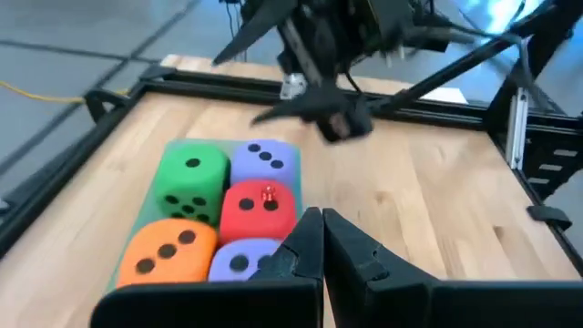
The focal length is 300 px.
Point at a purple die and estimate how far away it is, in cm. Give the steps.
Pixel: (264, 158)
Edge pixels: (231, 160), (297, 165)
Span in the image = sqrt((297 - 231)**2 + (165 - 160)**2) = 66 px
Real span ~ 8.4 cm
Depth = focal length * real span / span in the image = 300 * 8.4 / 66 = 38.2 cm
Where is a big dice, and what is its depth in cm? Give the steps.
Pixel: (193, 169)
Edge pixels: (156, 173), (224, 187)
Span in the image = sqrt((224 - 156)**2 + (187 - 173)**2) = 69 px
Real span ~ 8.0 cm
Depth = focal length * real span / span in the image = 300 * 8.0 / 69 = 34.8 cm
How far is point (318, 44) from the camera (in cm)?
25.0
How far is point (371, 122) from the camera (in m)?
0.265
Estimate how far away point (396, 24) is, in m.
0.214
